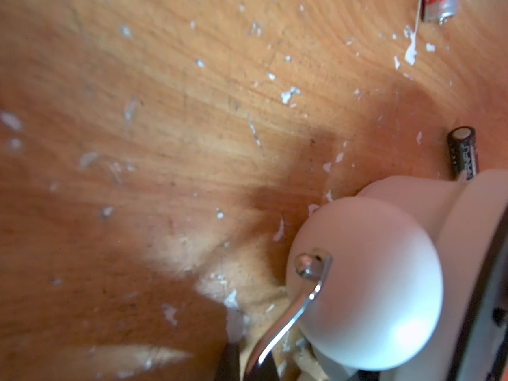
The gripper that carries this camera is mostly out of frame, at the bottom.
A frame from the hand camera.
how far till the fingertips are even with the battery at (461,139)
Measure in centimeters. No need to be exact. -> The battery at (461,139): 11 centimeters.
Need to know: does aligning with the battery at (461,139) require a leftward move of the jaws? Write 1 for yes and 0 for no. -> 0
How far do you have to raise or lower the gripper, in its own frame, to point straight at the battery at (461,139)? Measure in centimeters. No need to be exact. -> The gripper should go 5 centimeters up.
